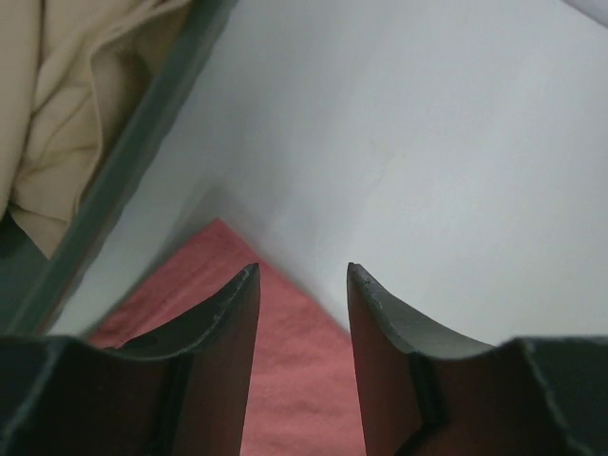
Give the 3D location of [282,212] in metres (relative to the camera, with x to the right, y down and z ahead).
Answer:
(-0.012, -0.007, 0.191)

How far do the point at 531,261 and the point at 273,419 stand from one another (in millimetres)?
162

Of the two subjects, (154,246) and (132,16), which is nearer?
(132,16)

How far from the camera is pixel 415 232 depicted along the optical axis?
0.639 ft

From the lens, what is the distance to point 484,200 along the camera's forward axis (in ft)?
0.647

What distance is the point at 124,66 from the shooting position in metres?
0.155

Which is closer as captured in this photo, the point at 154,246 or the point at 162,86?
the point at 162,86

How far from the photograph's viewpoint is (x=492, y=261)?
0.197m

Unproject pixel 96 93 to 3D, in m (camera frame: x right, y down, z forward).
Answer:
(-0.087, -0.055, 0.151)

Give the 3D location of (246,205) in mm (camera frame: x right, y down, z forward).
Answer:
(-31, -11, 189)

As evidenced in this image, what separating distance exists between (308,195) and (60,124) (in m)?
0.119

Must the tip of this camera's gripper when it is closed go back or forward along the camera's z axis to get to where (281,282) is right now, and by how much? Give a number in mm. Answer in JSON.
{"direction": "forward", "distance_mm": 40}

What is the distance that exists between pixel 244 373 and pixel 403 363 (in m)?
0.063

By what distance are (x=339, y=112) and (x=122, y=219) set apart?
0.125m

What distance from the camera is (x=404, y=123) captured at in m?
0.195

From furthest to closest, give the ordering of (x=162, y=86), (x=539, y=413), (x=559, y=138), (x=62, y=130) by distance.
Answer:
(x=559, y=138) > (x=62, y=130) > (x=162, y=86) > (x=539, y=413)

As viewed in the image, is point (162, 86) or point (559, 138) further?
point (559, 138)

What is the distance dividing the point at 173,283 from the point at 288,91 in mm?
116

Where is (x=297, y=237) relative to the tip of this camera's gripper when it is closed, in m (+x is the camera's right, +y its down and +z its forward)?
(-0.002, -0.012, 0.041)

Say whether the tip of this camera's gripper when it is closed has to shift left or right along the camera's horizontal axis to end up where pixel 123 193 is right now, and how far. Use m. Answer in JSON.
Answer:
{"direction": "left", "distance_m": 0.064}

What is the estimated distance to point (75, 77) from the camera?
0.161 meters

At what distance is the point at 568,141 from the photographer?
7.85 inches

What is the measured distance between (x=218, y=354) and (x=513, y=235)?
0.590 ft

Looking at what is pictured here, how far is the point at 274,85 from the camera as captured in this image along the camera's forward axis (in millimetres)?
190

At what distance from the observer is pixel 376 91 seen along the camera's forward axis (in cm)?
19.4

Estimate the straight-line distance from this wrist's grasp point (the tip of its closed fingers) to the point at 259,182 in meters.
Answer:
0.061

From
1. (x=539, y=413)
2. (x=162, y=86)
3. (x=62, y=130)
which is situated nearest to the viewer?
(x=539, y=413)
